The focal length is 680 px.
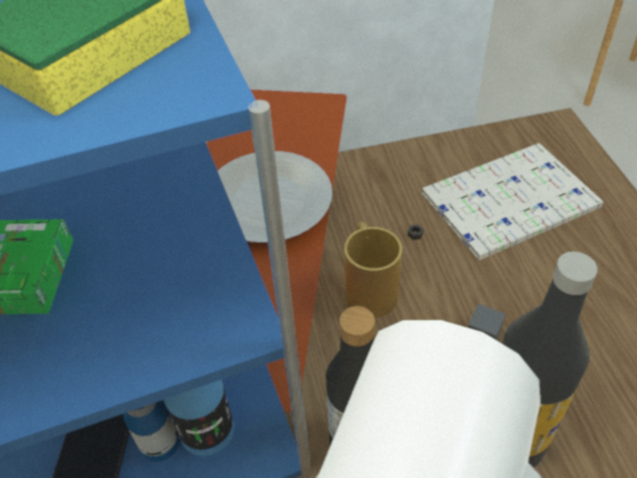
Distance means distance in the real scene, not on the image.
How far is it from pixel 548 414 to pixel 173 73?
1.502 ft

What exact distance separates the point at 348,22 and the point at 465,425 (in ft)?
3.839

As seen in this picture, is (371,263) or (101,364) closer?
(101,364)

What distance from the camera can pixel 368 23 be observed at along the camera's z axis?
1324 mm

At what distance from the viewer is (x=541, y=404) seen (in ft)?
2.013

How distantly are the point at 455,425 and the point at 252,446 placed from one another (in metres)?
0.535

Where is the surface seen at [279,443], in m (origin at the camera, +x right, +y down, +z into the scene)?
(-0.043, 0.222, 0.743)

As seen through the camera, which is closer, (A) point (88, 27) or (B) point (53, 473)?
(A) point (88, 27)

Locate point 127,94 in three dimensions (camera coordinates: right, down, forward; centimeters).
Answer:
(-10.6, -8.0, 38.2)

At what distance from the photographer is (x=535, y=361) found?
1.912 ft

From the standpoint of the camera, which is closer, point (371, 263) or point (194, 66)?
point (194, 66)

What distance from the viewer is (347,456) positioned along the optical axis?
249 mm

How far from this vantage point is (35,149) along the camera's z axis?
1.159 ft

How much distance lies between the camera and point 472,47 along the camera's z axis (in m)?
1.425

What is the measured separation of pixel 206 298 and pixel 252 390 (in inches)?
9.47

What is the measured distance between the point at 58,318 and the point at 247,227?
41.7cm

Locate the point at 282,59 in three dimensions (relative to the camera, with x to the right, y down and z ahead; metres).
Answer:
(-0.071, -0.351, 1.337)

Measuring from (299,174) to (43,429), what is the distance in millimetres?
602

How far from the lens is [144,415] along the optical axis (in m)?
0.674

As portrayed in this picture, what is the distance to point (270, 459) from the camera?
0.732 m

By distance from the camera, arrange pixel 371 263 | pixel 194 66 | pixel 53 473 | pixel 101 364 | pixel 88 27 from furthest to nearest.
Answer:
pixel 371 263 > pixel 53 473 > pixel 101 364 > pixel 194 66 > pixel 88 27

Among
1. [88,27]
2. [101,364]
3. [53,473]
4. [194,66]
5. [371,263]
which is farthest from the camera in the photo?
[371,263]

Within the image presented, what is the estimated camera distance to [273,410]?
0.770 m
